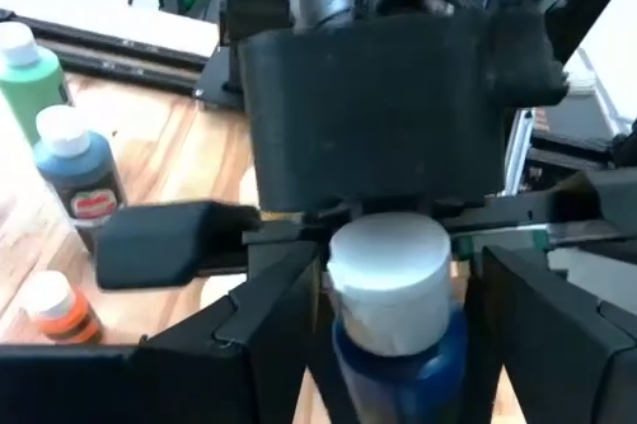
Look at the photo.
In the approach direction, what's the distance between the fingertips and the white cap at <13, 42> in millimeters?
253 millimeters
How far back from the lens is the blue bottle at <403, 387> in millimeters?
94 millimeters
Please state the horizontal and vertical adjustment that aligns the gripper's axis with the white cap at <13, 42>. Give it in millimeters.
294 millimeters to the left, then 62 millimeters up
